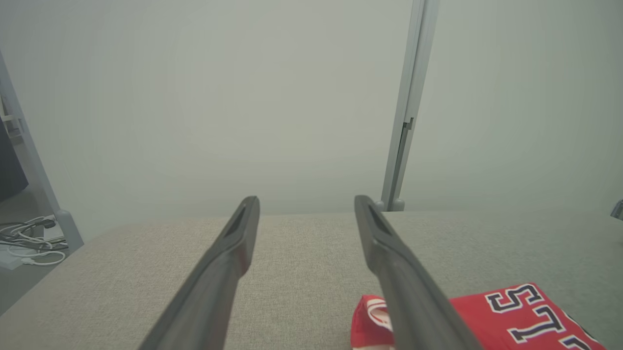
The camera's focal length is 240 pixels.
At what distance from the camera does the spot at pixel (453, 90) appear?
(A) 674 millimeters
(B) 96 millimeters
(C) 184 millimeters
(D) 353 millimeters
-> (A) 674 millimeters
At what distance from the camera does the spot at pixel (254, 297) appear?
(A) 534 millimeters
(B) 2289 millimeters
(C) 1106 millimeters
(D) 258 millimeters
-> (D) 258 millimeters
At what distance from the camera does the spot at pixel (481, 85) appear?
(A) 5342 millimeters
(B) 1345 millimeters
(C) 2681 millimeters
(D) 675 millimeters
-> (D) 675 millimeters
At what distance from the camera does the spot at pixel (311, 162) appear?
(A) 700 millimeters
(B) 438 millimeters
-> (A) 700 millimeters
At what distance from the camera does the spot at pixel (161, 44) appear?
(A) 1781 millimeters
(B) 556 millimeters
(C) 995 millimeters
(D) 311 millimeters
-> (B) 556 millimeters
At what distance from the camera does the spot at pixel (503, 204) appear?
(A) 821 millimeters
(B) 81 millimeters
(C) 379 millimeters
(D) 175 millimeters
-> (A) 821 millimeters
